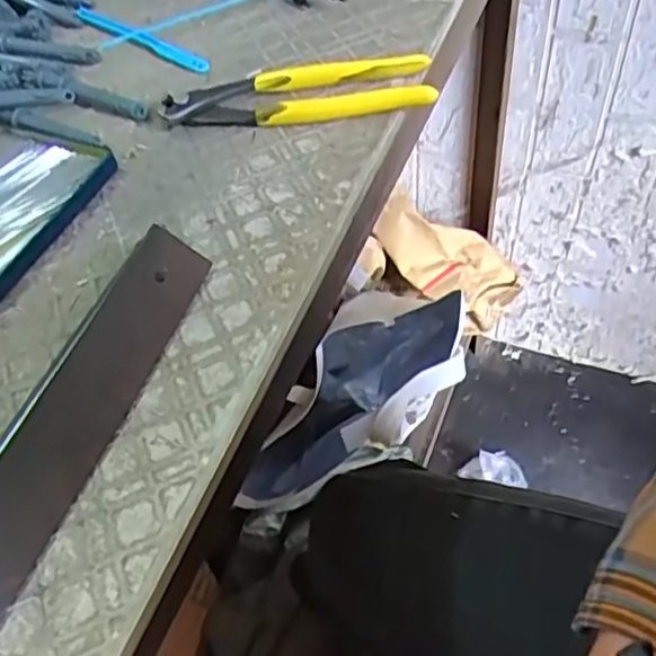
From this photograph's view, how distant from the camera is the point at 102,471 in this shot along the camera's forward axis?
288 millimetres

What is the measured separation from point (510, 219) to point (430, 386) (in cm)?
43.5

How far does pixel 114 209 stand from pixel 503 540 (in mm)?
311

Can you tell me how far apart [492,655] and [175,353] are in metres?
0.29

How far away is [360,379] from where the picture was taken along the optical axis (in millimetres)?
1059

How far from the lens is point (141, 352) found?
12.38 inches

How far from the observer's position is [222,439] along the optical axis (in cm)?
28.9

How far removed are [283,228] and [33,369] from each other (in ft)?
0.47

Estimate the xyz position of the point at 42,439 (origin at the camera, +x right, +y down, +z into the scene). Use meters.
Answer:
(-0.116, 0.045, 0.277)

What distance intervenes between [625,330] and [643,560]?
884 millimetres

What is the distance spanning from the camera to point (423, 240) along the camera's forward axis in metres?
0.95

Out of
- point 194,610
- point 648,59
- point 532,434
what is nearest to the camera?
point 648,59

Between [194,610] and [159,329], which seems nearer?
[159,329]

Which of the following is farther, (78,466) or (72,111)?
(72,111)

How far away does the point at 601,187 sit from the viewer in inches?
34.92

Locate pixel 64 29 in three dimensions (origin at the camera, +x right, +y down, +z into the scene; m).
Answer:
(-0.196, -0.222, 0.509)

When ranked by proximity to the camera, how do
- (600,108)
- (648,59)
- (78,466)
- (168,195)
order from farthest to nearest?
(600,108) → (648,59) → (168,195) → (78,466)

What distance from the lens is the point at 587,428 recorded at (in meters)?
1.10

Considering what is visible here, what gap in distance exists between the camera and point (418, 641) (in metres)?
0.45

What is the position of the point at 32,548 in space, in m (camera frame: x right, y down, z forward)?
(-0.116, 0.086, 0.268)

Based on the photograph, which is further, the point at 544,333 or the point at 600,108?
the point at 544,333

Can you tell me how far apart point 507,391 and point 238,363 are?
905mm

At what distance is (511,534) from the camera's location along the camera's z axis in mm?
432
